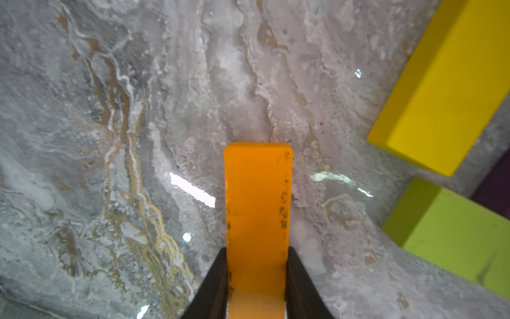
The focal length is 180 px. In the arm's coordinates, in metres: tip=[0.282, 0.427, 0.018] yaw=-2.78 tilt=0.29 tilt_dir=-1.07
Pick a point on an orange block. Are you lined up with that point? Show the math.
Orange block: at (258, 206)
Where the gripper would land: (256, 258)
Gap right in the image ≈ 0.002 m
Gap up in the image ≈ 0.033 m
Image right, in the arm's axes = (cos(yaw), sin(yaw)) = (cos(-2.78), sin(-2.78)) = (-0.935, -0.354)
Image up, in the arm's axes = (-sin(yaw), cos(yaw)) = (0.354, -0.935)
Move = gap right * image right + gap up * image up = 0.002 * (-0.935, -0.354) + 0.033 * (0.354, -0.935) = (0.010, -0.032) m
Target = tip + move = (0.282, 0.427) + (0.010, -0.032) = (0.292, 0.395) m
Length of the move = sqrt(0.010^2 + (-0.032)^2) = 0.034 m
Lined up (within 0.02 m)? 0.034 >= 0.02, so no
